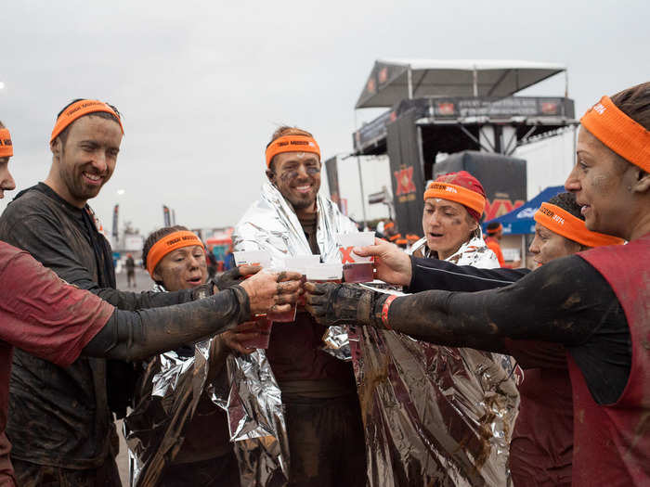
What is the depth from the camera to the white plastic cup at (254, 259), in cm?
219.9
